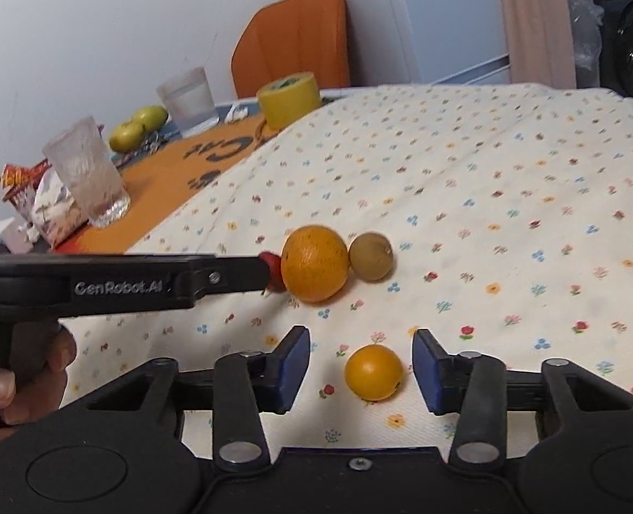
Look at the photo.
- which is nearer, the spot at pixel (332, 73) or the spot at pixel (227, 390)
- The spot at pixel (227, 390).
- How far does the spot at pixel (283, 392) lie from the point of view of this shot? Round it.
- 10 centimetres.
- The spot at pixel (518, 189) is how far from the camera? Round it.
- 25 centimetres.
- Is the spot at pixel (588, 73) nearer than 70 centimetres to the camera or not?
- No.
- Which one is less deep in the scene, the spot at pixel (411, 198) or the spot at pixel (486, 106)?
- The spot at pixel (411, 198).
